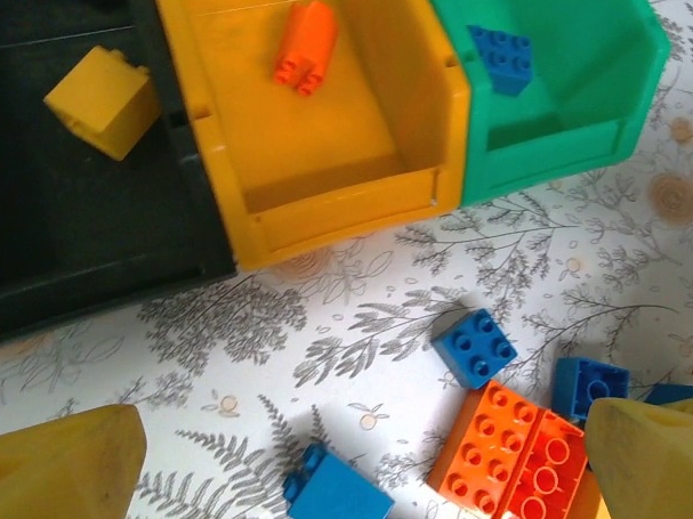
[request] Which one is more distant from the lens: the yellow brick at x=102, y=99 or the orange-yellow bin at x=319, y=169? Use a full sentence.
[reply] Depth comparison of the yellow brick at x=102, y=99 and the orange-yellow bin at x=319, y=169: the farther is the orange-yellow bin.
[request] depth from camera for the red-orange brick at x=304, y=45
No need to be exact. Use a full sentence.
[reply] By my estimate, the red-orange brick at x=304, y=45 is 25 cm from the camera.
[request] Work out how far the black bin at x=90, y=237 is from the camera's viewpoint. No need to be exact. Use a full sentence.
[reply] The camera sees the black bin at x=90, y=237 at a depth of 23 cm.
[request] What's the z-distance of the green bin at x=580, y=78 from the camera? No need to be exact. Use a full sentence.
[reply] The distance from the camera to the green bin at x=580, y=78 is 27 cm.
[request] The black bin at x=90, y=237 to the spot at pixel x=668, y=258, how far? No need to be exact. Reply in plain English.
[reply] Straight-line distance, the black bin at x=90, y=237 to the spot at pixel x=668, y=258: 35 cm.
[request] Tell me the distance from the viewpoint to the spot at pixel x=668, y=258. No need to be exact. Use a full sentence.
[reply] The photo places the spot at pixel x=668, y=258 at a depth of 29 cm.
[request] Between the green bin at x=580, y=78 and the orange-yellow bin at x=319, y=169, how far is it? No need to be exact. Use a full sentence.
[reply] The real-world distance between the orange-yellow bin at x=319, y=169 and the green bin at x=580, y=78 is approximately 17 cm.
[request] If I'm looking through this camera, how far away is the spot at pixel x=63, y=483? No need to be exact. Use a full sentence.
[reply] The depth of the spot at pixel x=63, y=483 is 7 cm.
